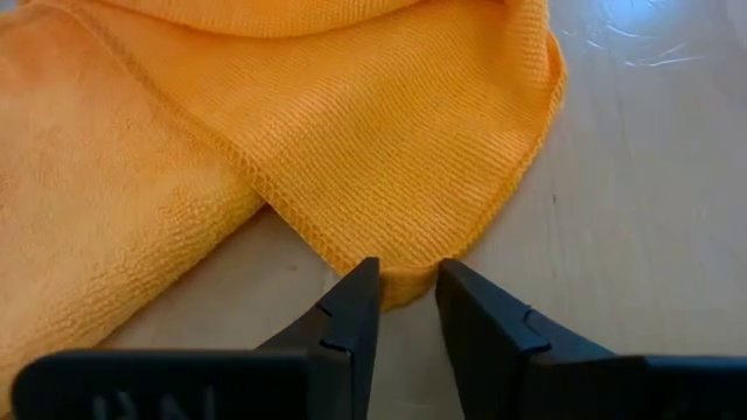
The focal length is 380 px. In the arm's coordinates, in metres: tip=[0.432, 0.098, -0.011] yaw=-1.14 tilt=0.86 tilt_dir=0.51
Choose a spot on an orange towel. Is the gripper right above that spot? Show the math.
Orange towel: at (356, 111)
Spot straight below the gripper: (411, 280)
Gap right in the picture ≈ -0.016 m
Gap up in the picture ≈ 0.059 m
Picture right, in the arm's axes = (cos(yaw), sin(yaw)) = (cos(-1.14), sin(-1.14)) = (0.418, -0.909)
Picture up, in the arm's axes = (-sin(yaw), cos(yaw)) = (0.909, 0.418)
Move = gap right × picture right + gap up × picture up = -0.016 × (0.418, -0.909) + 0.059 × (0.909, 0.418) = (0.047, 0.039) m
Goal = tip + move = (0.432, 0.098) + (0.047, 0.039) = (0.479, 0.137) m
Distance to move = √(0.047² + 0.039²) = 0.061 m
Lined up (within 0.02 m)? 0.061 ≥ 0.02, so no
